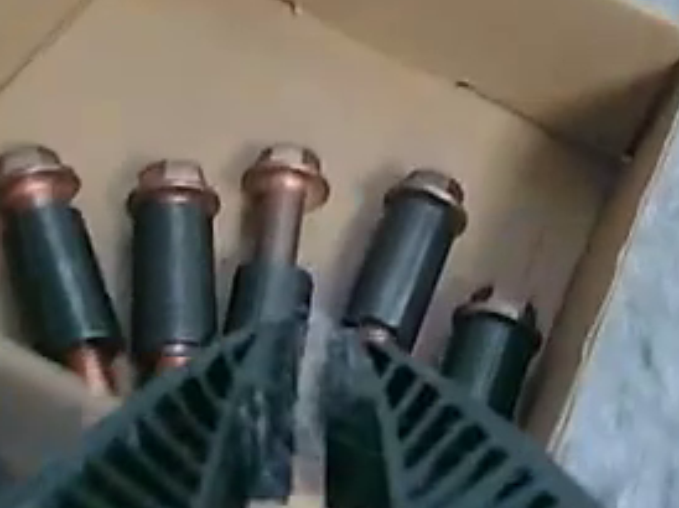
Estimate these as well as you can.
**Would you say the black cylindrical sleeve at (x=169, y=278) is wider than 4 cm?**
no

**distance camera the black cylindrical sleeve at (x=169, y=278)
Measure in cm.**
~23.7 cm

